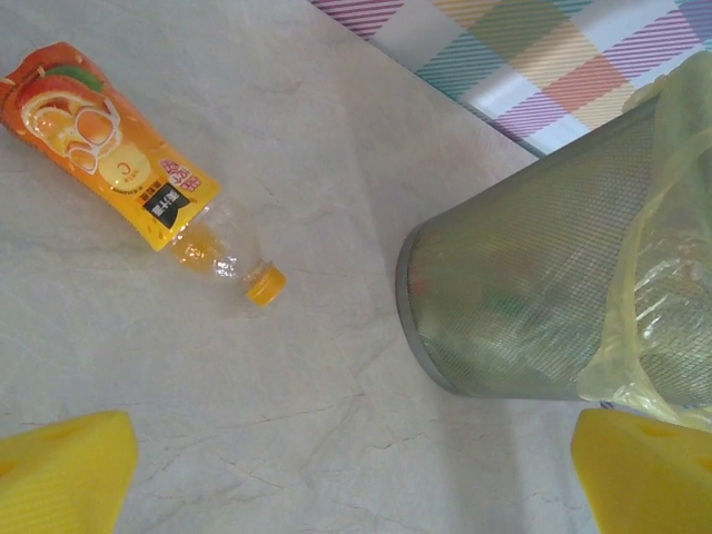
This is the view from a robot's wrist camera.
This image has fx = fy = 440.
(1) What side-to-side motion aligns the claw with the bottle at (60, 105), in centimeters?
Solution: Left 16.6 cm
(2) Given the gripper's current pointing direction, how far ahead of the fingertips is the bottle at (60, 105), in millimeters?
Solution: 196 mm
